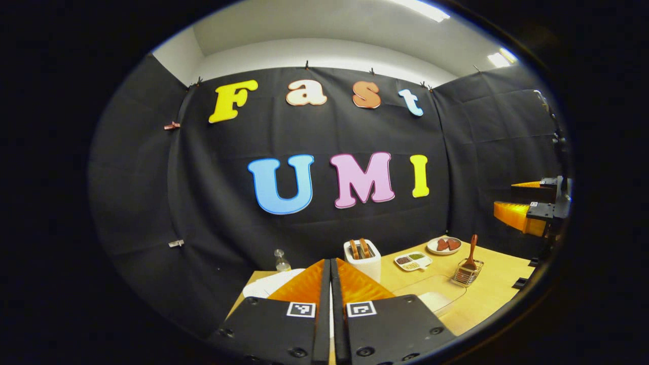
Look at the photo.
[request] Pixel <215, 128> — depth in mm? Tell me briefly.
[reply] 710 mm, roughly.
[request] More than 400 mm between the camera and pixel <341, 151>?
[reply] yes
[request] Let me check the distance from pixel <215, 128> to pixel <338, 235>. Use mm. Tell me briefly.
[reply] Straight line: 961 mm.
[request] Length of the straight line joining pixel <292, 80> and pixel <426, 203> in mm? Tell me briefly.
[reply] 1196 mm
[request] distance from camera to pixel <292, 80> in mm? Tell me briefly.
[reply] About 799 mm.
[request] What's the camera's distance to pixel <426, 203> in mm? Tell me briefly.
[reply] Roughly 852 mm from the viewpoint.
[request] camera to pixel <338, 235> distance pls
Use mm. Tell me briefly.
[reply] Estimated at 800 mm.
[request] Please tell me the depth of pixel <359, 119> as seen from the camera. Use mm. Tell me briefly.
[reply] About 836 mm from the camera.
